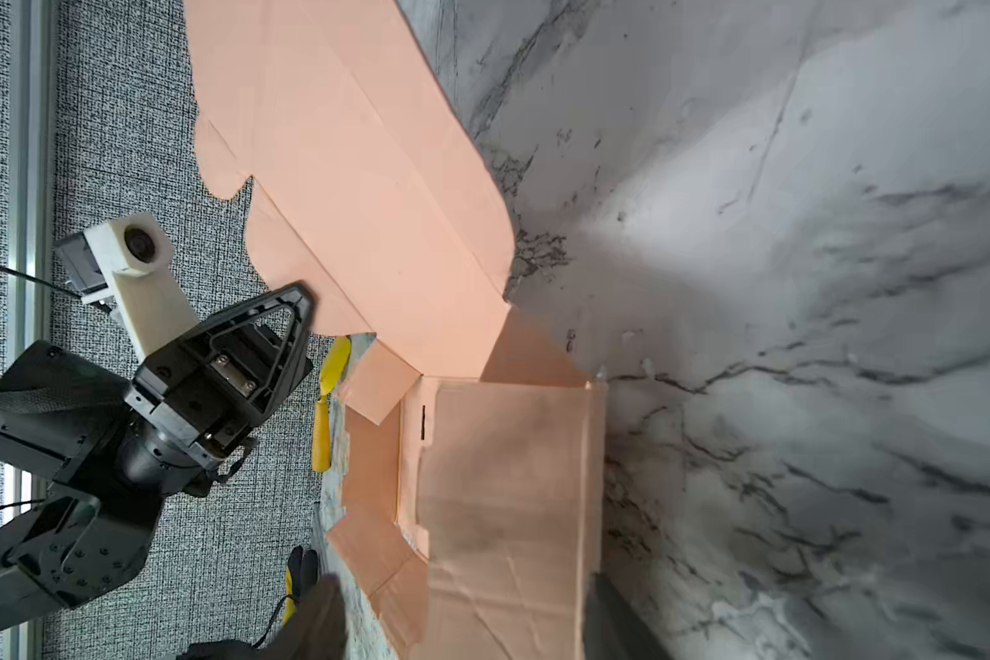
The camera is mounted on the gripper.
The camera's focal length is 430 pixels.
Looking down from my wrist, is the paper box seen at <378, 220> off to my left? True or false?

True

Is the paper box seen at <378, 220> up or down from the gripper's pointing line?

Up

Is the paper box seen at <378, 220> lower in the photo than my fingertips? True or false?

False

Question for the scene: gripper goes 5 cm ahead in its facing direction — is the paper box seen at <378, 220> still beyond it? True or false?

True

